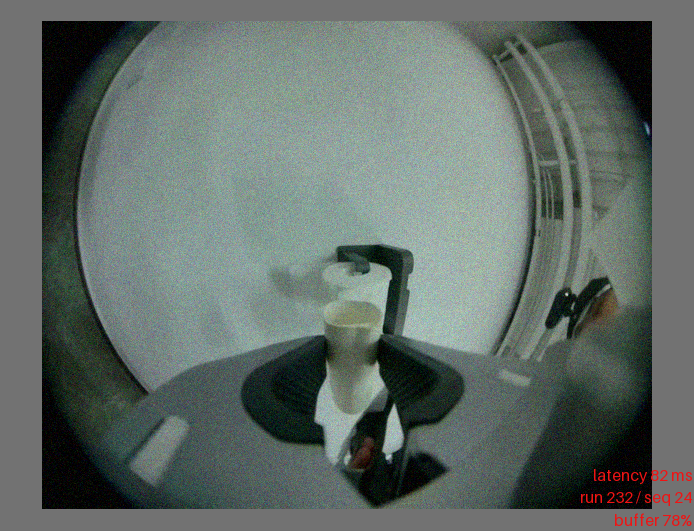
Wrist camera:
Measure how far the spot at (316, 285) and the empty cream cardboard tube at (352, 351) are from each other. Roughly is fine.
about 181 mm
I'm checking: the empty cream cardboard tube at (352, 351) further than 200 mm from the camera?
no
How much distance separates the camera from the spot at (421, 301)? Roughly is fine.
about 310 mm
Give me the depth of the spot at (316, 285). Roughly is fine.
about 265 mm
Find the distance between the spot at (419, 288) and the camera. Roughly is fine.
about 301 mm
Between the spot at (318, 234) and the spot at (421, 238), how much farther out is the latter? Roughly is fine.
about 38 mm
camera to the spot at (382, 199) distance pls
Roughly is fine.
about 258 mm
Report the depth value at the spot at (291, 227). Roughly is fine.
about 236 mm
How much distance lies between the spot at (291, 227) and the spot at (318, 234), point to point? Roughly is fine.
about 50 mm
